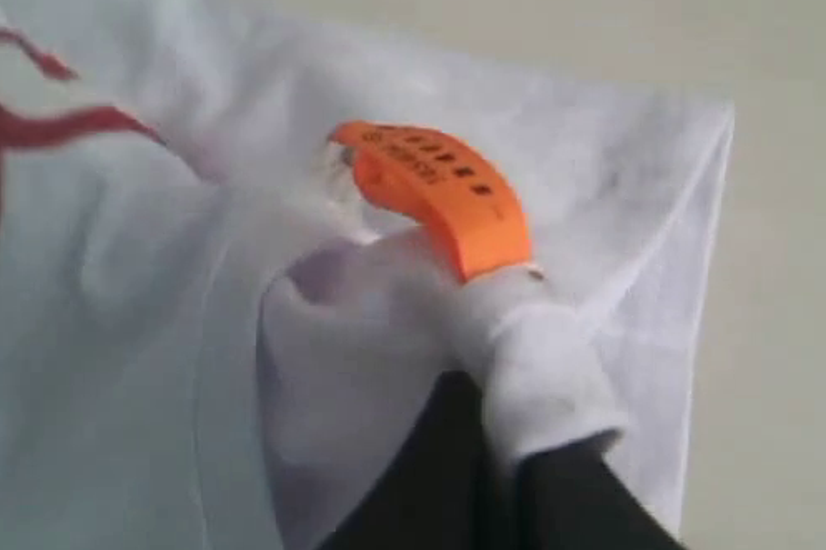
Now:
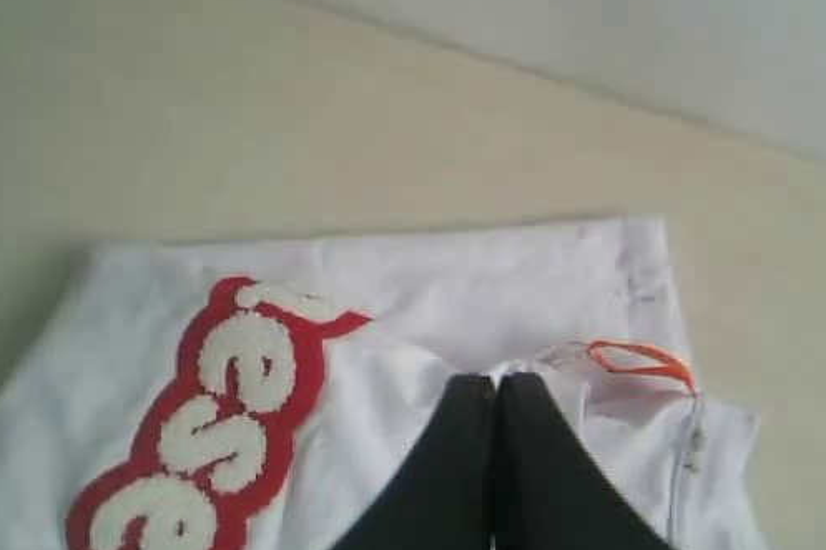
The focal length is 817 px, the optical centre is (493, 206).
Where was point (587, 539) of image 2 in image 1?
on the gripper
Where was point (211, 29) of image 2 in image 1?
out of view
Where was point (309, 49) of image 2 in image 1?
out of view
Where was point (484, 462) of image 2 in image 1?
on the gripper
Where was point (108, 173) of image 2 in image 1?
out of view
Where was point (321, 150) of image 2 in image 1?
out of view
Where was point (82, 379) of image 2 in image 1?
out of view
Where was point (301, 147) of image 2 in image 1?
out of view
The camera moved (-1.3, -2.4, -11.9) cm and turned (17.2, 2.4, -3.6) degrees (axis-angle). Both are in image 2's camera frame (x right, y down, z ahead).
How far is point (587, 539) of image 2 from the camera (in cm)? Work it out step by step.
Same point in image 1: it moves with the camera, so can't triangulate
Depth by eye ~ 7.5 cm
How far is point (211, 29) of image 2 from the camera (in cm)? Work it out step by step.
Same point in image 1: out of view, so can't triangulate
Depth by eye ~ 54.7 cm
